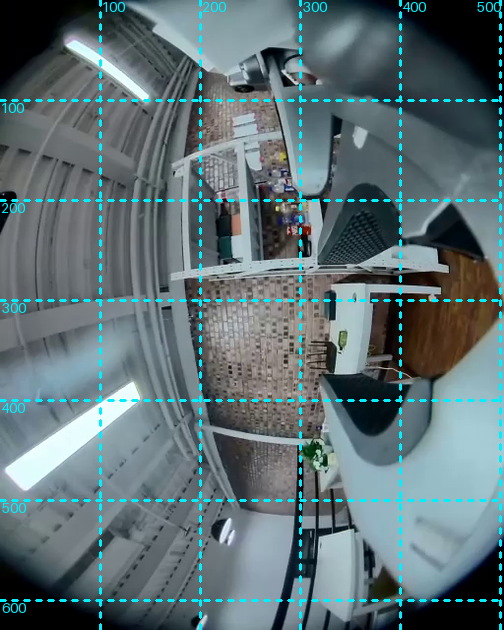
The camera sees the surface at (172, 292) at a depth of one hundred seventy-three centimetres.
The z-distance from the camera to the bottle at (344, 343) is ninety-seven centimetres.
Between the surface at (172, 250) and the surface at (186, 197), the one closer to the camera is the surface at (186, 197).
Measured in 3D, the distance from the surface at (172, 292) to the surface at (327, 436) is two hundred twenty-eight centimetres.
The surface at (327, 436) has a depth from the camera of one hundred five centimetres.
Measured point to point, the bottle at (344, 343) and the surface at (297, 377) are seventy-eight centimetres apart.
